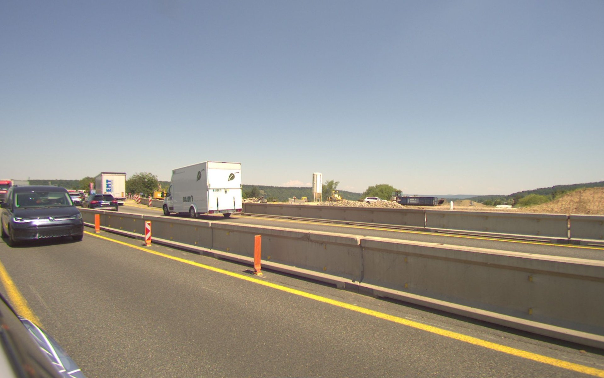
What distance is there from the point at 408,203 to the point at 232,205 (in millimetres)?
45713

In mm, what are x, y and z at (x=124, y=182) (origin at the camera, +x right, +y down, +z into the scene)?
(-20811, -583, 37846)

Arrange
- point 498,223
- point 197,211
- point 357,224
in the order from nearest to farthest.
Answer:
1. point 498,223
2. point 357,224
3. point 197,211

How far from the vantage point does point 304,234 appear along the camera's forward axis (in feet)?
36.9

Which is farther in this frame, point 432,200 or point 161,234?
point 432,200

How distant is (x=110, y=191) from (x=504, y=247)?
40.1 m

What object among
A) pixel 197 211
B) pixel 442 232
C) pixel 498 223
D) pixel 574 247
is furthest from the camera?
pixel 197 211

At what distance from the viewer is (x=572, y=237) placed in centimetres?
855

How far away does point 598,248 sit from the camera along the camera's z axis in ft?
25.7

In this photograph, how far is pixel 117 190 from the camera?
123 feet

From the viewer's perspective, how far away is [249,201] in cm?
1724

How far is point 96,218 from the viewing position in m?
13.6

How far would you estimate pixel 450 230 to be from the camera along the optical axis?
424 inches

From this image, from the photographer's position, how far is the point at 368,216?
1335 centimetres

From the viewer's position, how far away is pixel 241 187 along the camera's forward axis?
16895 mm

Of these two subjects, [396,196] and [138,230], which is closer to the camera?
[138,230]

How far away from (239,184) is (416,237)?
978 cm

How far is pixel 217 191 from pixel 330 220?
5.87 meters

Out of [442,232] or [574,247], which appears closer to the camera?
[574,247]

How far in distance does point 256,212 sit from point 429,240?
11.9 metres

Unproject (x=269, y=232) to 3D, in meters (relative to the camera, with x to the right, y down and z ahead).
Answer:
(-1.07, 1.64, 11.94)

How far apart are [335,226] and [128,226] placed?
8.02 metres

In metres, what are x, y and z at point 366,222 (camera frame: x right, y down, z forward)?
(2.93, 1.42, 13.38)
